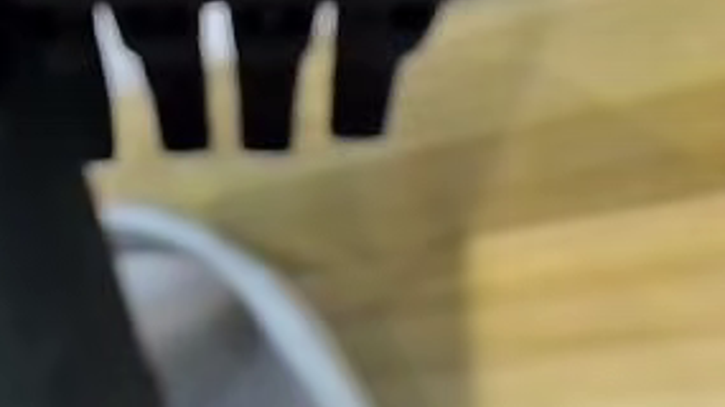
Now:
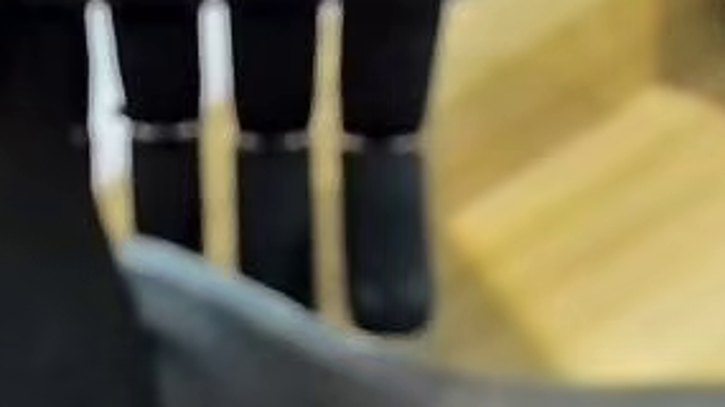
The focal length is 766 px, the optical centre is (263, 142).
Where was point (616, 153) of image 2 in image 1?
[662, 246]
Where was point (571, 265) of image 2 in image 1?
[562, 339]
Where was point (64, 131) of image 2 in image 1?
on the gripper
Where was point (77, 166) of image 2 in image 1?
on the gripper
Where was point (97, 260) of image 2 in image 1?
on the gripper
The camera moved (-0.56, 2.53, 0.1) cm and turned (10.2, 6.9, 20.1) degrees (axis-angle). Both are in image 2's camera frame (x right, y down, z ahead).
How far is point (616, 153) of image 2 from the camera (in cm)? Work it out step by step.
Same point in image 1: (662, 246)
Lens distortion: small
With the camera's turn undone = (662, 246) rotated by (-10.2, -6.9, -20.1) degrees = (594, 251)
Shift in y = 251 - 153 = 98 px
Pixels from centre = 251 - 142 = 109 px
Depth = (focal length × move down - pixels from centre × move ahead) / shift = (766 × 2.53 - 109 × 0.1) / 98 = (1937.98 - 10.9) / 98 = 1927.08 / 98 = 19.7 cm
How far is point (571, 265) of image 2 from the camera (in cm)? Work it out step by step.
Same point in image 1: (562, 339)
Lens distortion: small
With the camera's turn undone = (562, 339) rotated by (-10.2, -6.9, -20.1) degrees = (546, 375)
Shift in y = 375 - 265 = 110 px
Pixels from centre = 375 - 142 = 233 px
Depth = (focal length × move down - pixels from centre × move ahead) / shift = (766 × 2.53 - 233 × 0.1) / 110 = (1937.98 - 23.3) / 110 = 1914.68 / 110 = 17.4 cm
